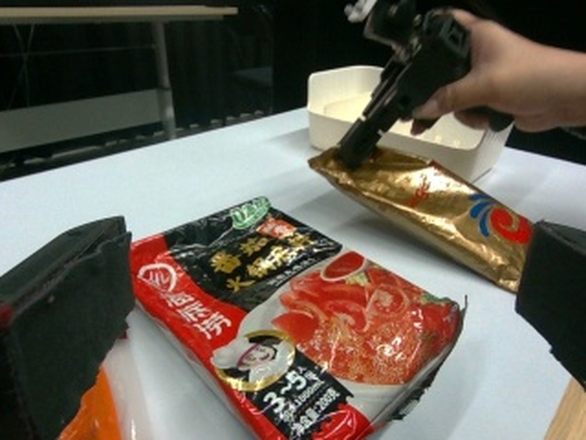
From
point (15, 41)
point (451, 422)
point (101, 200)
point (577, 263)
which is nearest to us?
point (577, 263)

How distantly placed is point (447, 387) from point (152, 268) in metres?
0.197

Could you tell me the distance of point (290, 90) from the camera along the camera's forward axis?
1.555 metres

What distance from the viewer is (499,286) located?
0.986 ft

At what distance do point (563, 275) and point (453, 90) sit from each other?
261 millimetres

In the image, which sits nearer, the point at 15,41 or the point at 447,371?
the point at 447,371

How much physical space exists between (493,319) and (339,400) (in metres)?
0.155

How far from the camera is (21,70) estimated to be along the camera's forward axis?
1639 millimetres

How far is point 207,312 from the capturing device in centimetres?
23.4

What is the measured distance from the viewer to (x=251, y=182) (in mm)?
442

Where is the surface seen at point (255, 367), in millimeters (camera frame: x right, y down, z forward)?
(-17, 68, 183)

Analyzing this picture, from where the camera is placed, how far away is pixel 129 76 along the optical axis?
1966 millimetres

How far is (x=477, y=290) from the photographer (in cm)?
29.5

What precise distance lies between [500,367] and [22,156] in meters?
2.277

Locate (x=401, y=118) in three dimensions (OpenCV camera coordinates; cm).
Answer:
(8.6, -8.0, 31.5)

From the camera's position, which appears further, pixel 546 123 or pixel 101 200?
pixel 101 200

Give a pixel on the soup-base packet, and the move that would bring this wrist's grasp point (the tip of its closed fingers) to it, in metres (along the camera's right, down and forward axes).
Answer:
(303, 321), offset (-0.003, 0.045, 0.094)

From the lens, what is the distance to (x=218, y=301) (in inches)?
9.64
